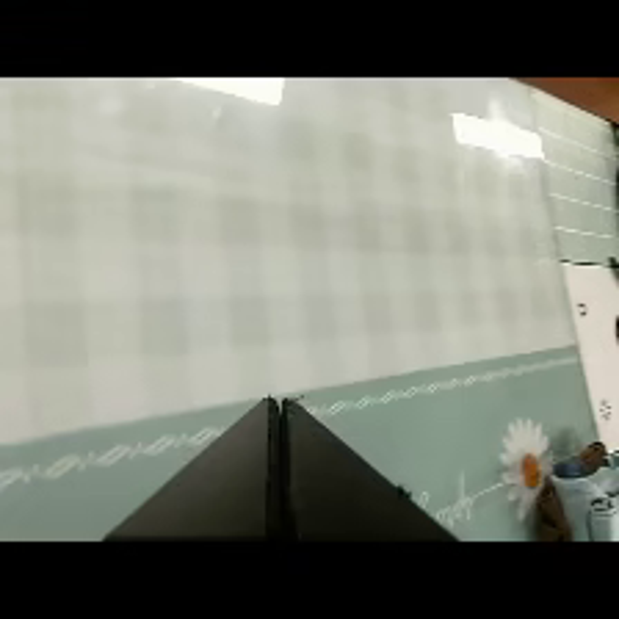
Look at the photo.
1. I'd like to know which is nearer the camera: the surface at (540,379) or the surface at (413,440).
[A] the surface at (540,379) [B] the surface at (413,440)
[B]
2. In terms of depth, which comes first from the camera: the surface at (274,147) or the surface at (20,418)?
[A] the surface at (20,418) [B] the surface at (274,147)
[A]
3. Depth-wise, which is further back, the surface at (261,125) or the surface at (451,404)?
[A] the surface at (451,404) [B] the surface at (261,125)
[A]
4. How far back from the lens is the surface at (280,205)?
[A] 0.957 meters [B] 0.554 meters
[B]
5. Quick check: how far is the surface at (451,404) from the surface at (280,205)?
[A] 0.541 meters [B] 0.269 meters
[B]
